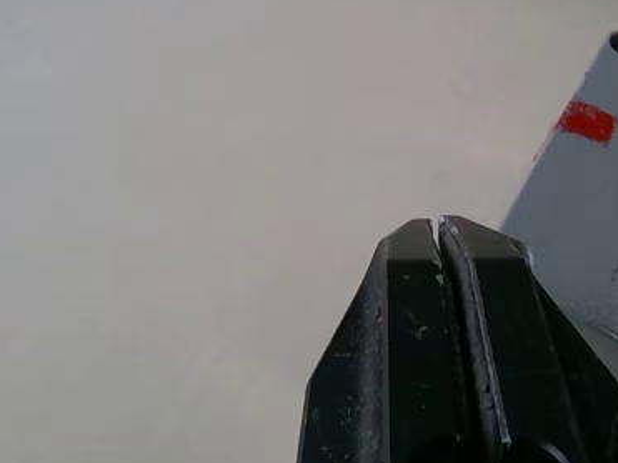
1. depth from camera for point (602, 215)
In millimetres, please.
Depth: 118 mm.
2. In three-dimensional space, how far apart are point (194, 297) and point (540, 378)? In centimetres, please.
Close to 12.4 cm.
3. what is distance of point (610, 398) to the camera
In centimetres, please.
Roughly 6.3 cm.
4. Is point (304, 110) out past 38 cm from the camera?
No.
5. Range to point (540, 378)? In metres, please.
I'd estimate 0.061 m.
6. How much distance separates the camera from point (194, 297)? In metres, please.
I'd say 0.174 m.
